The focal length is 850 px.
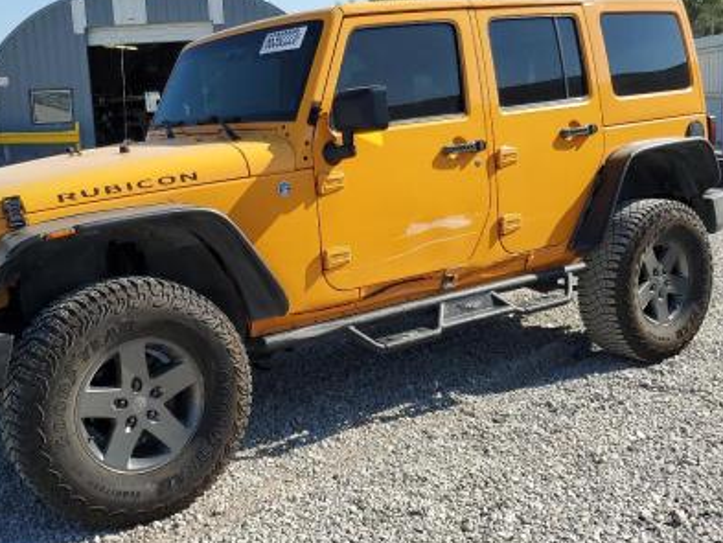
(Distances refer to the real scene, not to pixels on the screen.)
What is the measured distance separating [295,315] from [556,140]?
1.81m

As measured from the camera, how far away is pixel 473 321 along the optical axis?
4.42 meters

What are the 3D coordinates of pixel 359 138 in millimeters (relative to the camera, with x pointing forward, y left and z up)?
(3943, 10, 619)

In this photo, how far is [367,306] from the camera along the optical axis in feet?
13.7

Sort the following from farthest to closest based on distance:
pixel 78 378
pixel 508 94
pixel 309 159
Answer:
pixel 508 94
pixel 309 159
pixel 78 378

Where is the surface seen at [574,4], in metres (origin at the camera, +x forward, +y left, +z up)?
(4.87, -1.22, 1.53)

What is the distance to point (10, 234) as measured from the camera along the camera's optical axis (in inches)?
126

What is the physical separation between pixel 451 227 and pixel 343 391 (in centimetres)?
120

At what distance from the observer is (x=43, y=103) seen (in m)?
25.1

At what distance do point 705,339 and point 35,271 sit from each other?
416cm

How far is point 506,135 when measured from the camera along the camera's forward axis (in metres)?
4.48

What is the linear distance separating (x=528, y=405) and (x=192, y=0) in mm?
22287

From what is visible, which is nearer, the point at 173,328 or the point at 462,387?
the point at 173,328

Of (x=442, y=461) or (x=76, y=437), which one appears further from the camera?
(x=442, y=461)

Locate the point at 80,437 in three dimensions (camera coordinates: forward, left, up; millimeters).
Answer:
(3261, 1093, -642)

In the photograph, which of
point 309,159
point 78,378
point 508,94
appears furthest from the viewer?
point 508,94

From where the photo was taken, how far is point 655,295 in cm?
517

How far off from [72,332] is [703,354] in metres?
3.81

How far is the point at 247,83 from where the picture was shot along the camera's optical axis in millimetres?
4201

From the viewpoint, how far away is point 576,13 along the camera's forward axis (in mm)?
4878

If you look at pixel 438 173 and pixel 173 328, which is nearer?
pixel 173 328

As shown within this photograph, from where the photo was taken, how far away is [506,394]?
15.5 feet

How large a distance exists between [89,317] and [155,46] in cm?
2537
